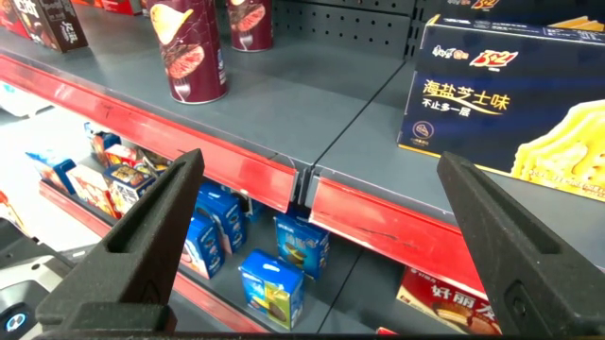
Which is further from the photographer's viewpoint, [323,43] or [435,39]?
[323,43]

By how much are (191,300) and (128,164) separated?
1.142 ft

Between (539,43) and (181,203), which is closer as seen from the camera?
(181,203)

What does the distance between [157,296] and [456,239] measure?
21.1 centimetres

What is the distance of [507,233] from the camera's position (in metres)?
0.081

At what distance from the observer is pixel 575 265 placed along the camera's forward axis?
72mm

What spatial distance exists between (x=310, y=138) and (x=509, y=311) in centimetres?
23.9

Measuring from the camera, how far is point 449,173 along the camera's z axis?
115mm

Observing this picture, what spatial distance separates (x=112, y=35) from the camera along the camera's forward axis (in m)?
0.544

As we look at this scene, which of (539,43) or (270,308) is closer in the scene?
(539,43)

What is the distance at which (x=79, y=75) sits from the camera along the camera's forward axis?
412 mm

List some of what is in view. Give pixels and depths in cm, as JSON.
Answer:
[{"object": "dark blue box", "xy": [500, 104], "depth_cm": 24.0}]

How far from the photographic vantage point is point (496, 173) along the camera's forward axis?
0.272m

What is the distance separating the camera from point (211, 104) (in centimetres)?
35.6

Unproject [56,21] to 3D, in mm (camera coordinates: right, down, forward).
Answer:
(-366, -219, 455)

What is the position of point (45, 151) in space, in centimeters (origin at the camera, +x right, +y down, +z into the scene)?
(-67.6, -4.5, 80.5)

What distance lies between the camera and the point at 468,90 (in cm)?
24.4

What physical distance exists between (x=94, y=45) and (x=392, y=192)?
0.533 m
